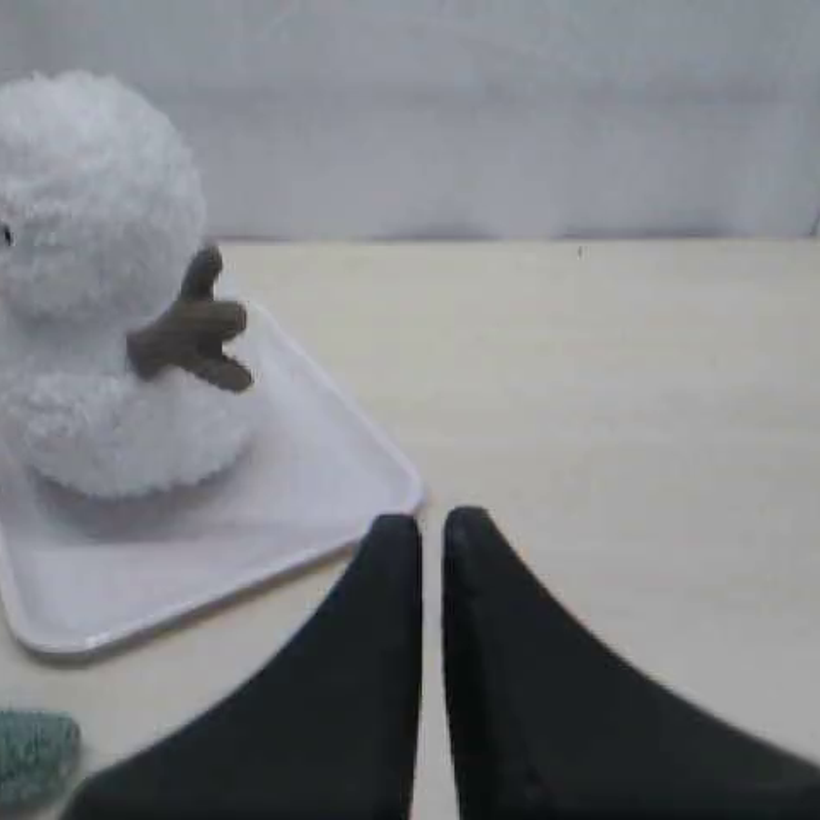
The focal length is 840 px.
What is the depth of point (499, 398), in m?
0.511
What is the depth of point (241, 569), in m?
0.389
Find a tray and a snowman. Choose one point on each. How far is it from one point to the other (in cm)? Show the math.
Tray: at (89, 573), depth ~ 38.4 cm
Snowman: at (101, 368), depth ~ 36.7 cm
Difference in the image plane ~ 9.4 cm
Depth difference = 38.4 - 36.7 = 1.7 cm
Distance = sqrt(difference in the image plane**2 + depth difference**2) = sqrt(9.4**2 + 1.7**2) = 9.6 cm
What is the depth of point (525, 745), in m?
0.060
